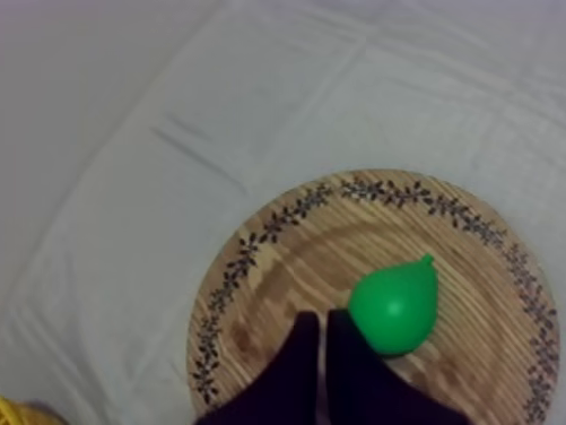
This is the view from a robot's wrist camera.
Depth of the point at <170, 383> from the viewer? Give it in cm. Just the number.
41.0
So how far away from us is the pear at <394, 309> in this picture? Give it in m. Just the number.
0.321
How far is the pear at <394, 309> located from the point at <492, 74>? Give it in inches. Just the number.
11.1
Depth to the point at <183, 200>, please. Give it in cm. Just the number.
48.0
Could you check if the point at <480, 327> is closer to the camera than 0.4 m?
Yes
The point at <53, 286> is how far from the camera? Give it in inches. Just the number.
19.5
